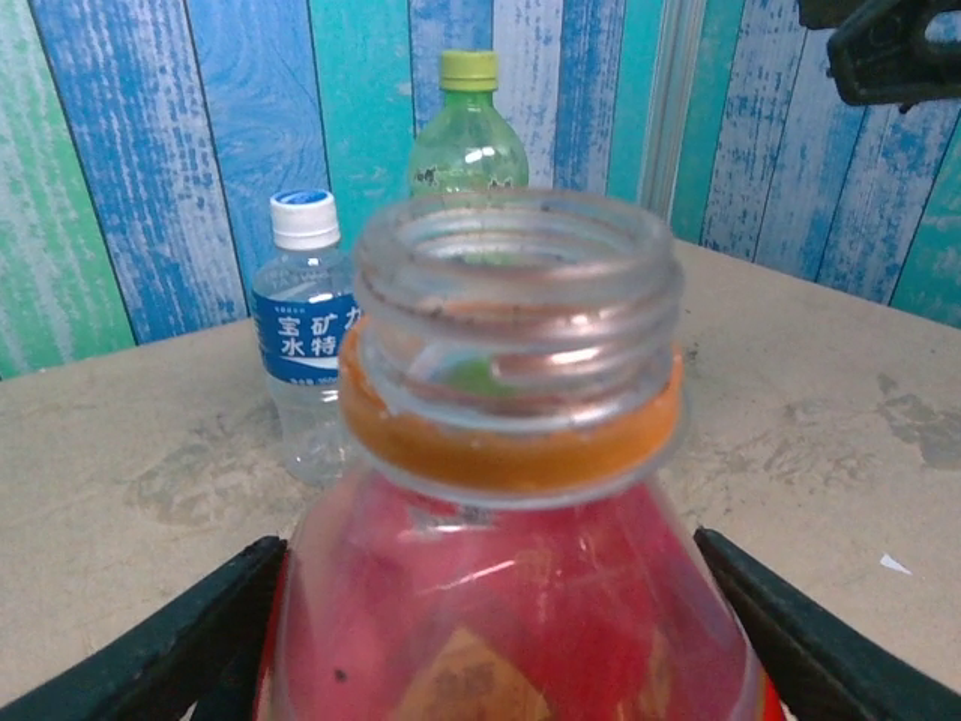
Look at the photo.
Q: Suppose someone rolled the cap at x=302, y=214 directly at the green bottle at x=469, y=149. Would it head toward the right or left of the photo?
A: right
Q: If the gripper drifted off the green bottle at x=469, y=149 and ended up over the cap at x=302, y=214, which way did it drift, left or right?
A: left
